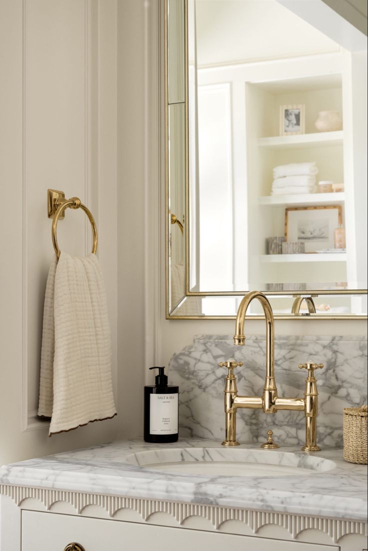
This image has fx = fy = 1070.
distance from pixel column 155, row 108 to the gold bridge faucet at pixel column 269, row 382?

Approx. 0.78 metres.

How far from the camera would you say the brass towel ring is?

Approx. 2.49 metres.

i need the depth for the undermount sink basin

Approx. 2.44 metres.

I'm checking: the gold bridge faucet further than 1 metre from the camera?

Yes.

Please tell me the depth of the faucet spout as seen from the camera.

Approx. 2.46 metres.

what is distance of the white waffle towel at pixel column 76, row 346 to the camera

Approx. 2.44 metres.

